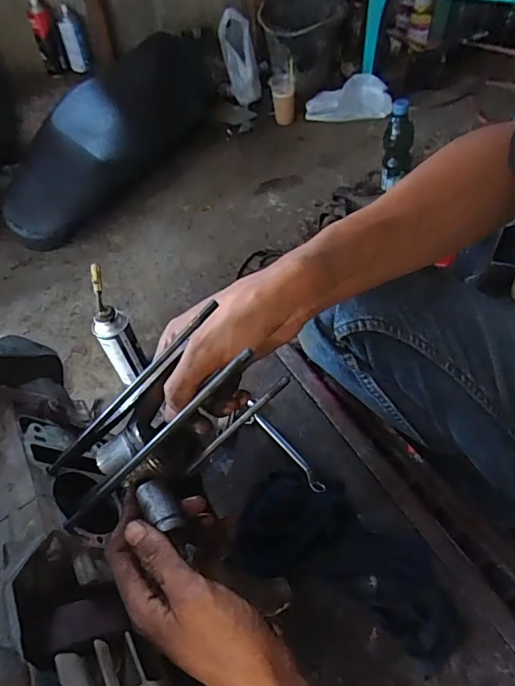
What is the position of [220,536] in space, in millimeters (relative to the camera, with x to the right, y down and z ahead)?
(-33, 173, 367)

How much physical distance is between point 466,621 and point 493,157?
1.206ft

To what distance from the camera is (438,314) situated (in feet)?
1.325

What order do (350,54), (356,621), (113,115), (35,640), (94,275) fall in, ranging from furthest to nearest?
(350,54) > (113,115) > (94,275) > (356,621) > (35,640)

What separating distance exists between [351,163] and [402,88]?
1.183 feet

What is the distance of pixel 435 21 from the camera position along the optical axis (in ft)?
5.272

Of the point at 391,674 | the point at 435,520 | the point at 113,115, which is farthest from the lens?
the point at 113,115

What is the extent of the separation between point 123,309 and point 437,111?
1.088 metres

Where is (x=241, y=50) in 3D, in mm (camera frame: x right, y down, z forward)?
(-52, -887, 1538)

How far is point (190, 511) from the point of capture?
0.298 m

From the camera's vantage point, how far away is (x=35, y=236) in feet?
4.059

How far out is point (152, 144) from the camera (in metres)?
1.411

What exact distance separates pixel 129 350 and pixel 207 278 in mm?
335

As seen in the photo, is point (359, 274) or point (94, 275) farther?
point (94, 275)

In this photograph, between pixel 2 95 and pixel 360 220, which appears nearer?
pixel 360 220

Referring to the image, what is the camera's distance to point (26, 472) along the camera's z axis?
30.2cm

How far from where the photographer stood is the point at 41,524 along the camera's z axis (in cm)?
27.7

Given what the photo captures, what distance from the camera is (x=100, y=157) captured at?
1.313 m

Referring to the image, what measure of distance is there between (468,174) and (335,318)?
0.145 meters

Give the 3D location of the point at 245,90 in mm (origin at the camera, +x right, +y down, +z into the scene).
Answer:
(-40, -819, 1632)

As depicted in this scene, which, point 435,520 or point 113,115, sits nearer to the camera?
point 435,520

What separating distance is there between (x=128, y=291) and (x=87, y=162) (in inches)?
18.60

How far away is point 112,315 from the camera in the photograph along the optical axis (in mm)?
808
